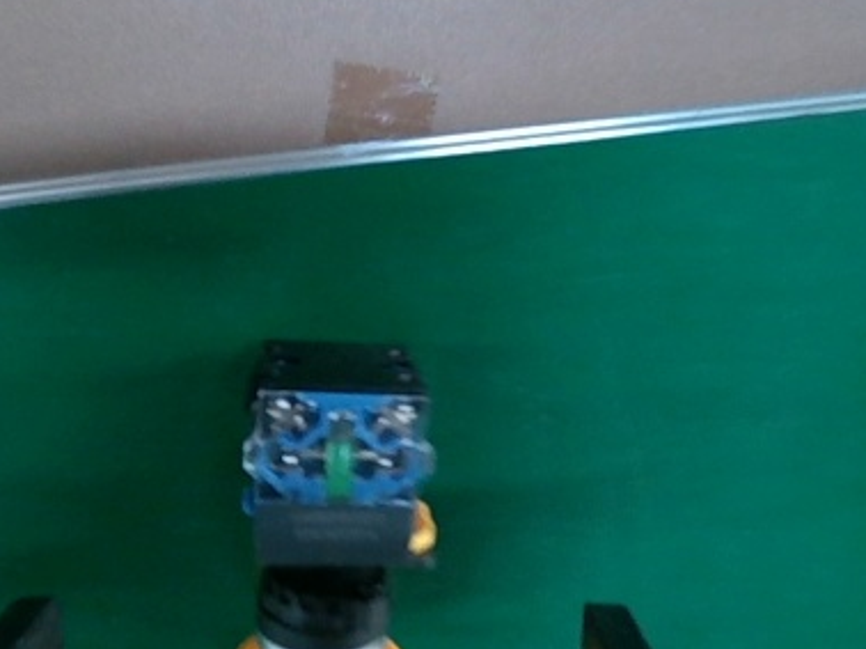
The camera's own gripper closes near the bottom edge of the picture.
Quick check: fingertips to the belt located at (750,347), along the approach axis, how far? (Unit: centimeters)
The belt located at (750,347) is 4.2 cm ahead.

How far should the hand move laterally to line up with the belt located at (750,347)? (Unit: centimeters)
9.3 cm to the right or so.

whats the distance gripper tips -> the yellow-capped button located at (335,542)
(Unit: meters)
Something like 0.015 m.

